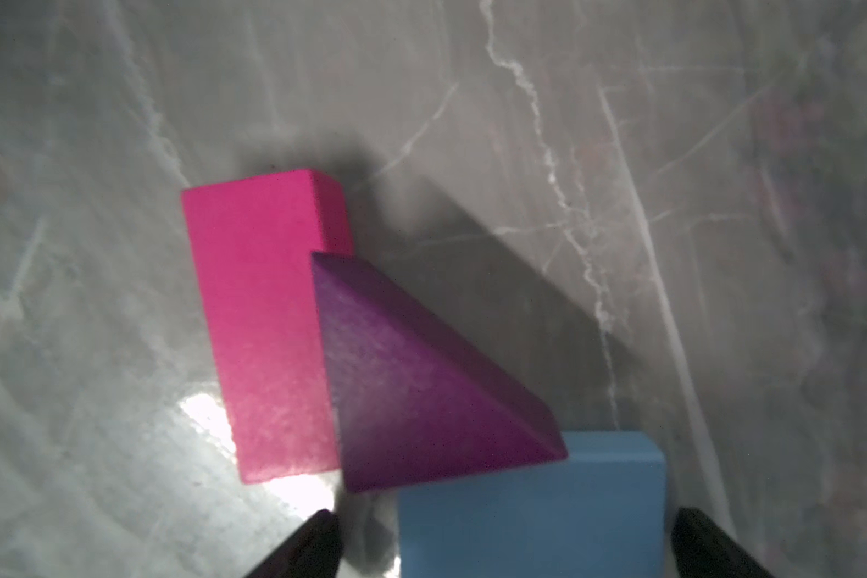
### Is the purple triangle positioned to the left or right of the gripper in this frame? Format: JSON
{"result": "left"}

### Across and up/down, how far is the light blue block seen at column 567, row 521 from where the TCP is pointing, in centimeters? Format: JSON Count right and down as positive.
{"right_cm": 1.3, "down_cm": -1.7}

